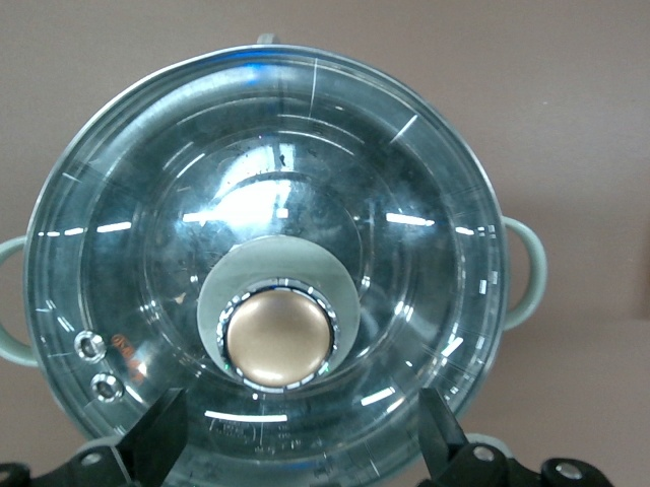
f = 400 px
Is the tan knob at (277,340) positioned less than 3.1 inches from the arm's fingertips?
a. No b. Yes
b. Yes
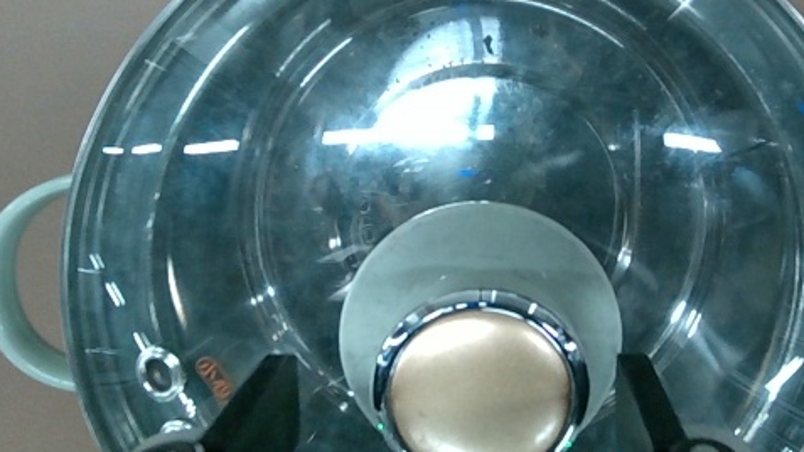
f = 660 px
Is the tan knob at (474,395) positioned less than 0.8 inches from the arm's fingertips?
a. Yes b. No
b. No
